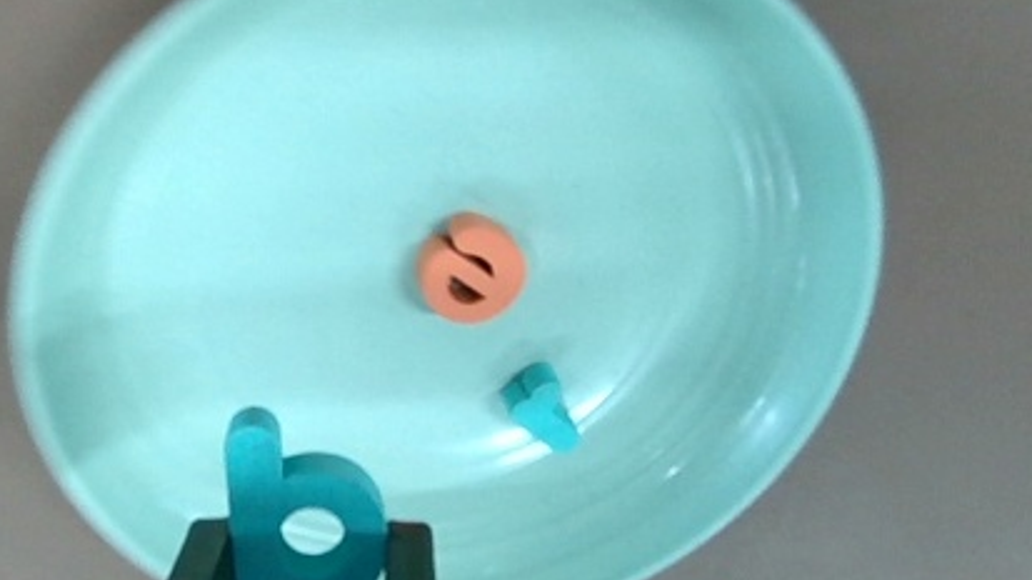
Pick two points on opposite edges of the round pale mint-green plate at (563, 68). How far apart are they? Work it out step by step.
True size ≈ 19.1 cm
Opposite edges: (34, 191), (868, 304)
Size in the image = √((868 − 34)² + (304 − 191)²) = 842 px
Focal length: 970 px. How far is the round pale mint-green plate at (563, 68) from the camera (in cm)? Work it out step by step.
Depth = focal length × true size ÷ size in the image = 970 × 19.1 ÷ 842 = 22.0 cm
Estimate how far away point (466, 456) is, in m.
0.27
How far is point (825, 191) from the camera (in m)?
0.22
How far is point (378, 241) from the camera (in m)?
0.23
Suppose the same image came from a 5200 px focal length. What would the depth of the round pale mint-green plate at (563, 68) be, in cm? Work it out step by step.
Depth = focal length × true size ÷ size in the image = 5200 × 19.1 ÷ 842 = 118.0 cm
